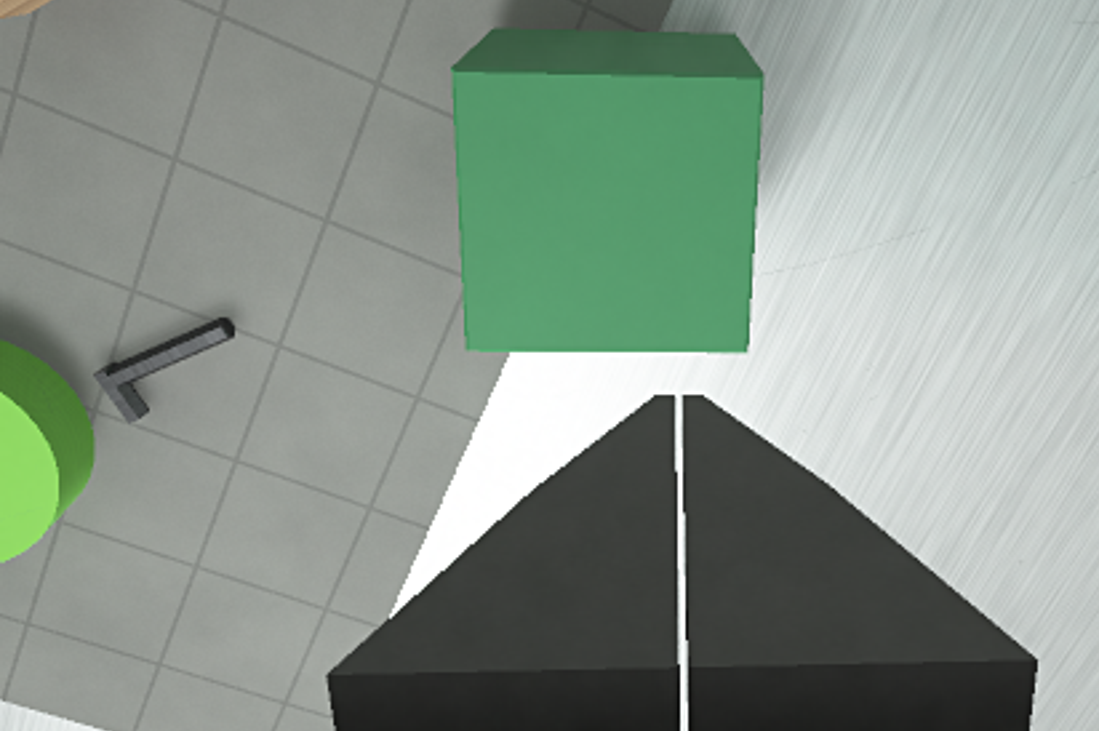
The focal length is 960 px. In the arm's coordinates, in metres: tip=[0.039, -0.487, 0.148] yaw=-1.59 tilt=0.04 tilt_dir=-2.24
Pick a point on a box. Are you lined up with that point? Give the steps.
Box: at (606, 190)
Spot straight below the gripper: (663, 239)
Gap right in the picture ≈ -0.011 m
Gap up in the picture ≈ 0.011 m
Picture right, in the arm's axes = (cos(yaw), sin(yaw)) = (cos(-1.59), sin(-1.59)) = (-0.019, -1.000)
Picture up, in the arm's axes = (-sin(yaw), cos(yaw)) = (1.000, -0.019)
Move = gap right × picture right + gap up × picture up = -0.011 × (-0.019, -1.000) + 0.011 × (1.000, -0.019) = (0.011, 0.011) m
New position = tip + move = (0.039, -0.487) + (0.011, 0.011) = (0.050, -0.476) m
Length of the move = √(0.011² + 0.011²) = 0.016 m
Lined up (within 0.02 m)? 0.016 < 0.02, so yes
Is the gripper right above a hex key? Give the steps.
Hex key: at (158, 361)
Spot straight below the gripper: (663, 239)
Gap right in the picture ≈ -0.143 m
Gap up in the picture ≈ -0.054 m
Picture right, in the arm's axes = (cos(yaw), sin(yaw)) = (cos(-1.59), sin(-1.59)) = (-0.019, -1.000)
Picture up, in the arm's axes = (-sin(yaw), cos(yaw)) = (1.000, -0.019)
Move = gap right × picture right + gap up × picture up = -0.143 × (-0.019, -1.000) + (-0.054) × (1.000, -0.019) = (-0.051, 0.144) m
New position = tip + move = (0.039, -0.487) + (-0.051, 0.144) = (-0.012, -0.343) m
Length of the move = √((-0.051)² + 0.144²) = 0.153 m
Lined up (within 0.02 m)? 0.153 ≥ 0.02, so no
